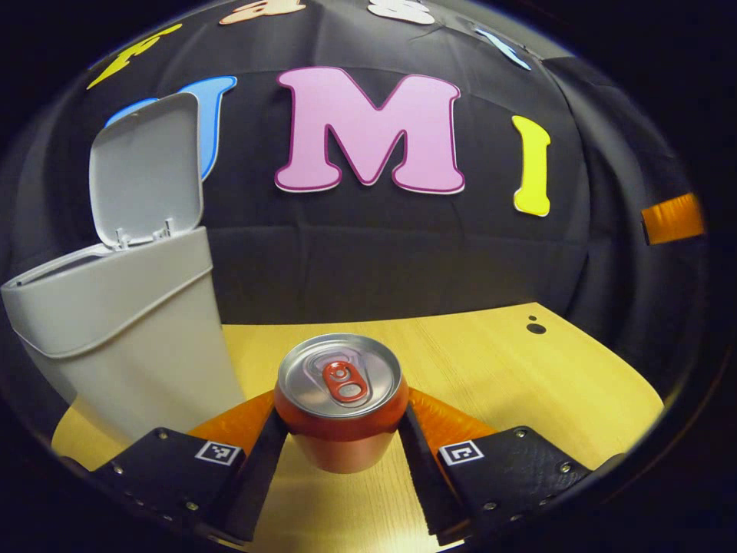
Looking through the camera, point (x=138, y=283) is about 10.8 centimeters away.
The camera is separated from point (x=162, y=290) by 13.5 centimeters.
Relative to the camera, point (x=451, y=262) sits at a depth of 53.2 centimeters.
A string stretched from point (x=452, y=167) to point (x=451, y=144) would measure 5.7 centimeters.
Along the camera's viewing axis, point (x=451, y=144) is 39.9 centimeters out.
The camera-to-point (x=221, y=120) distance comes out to 30.7 centimeters.
